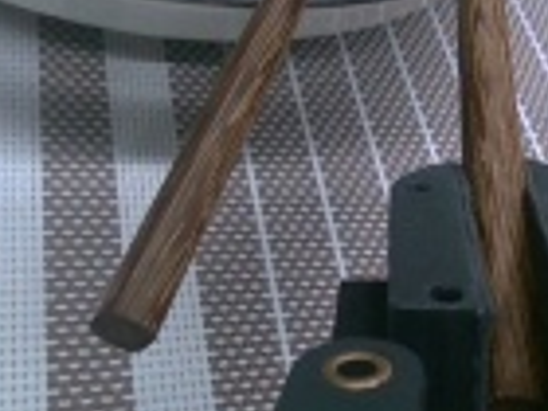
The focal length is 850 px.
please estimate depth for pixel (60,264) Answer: Around 136 mm
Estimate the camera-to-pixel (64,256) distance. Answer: Around 137 mm
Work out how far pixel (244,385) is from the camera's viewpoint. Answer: Around 131 mm
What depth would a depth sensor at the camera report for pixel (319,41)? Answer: Around 180 mm
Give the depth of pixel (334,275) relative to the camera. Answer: Around 145 mm
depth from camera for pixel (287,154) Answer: Around 159 mm
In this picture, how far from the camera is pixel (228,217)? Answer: Around 148 mm
